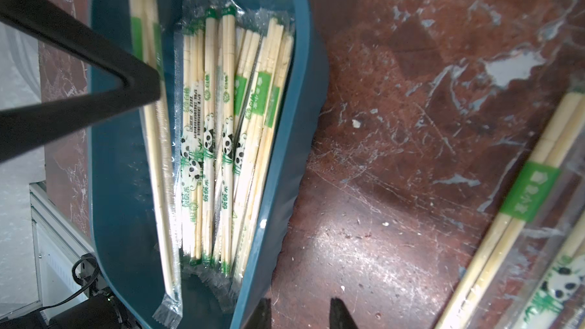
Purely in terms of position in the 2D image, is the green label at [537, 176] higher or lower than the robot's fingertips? Higher
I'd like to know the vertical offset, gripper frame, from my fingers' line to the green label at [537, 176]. Up: 4.3 cm
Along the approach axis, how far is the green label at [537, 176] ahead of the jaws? 3.3 cm
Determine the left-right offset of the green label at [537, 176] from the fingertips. Right: 11.4 cm
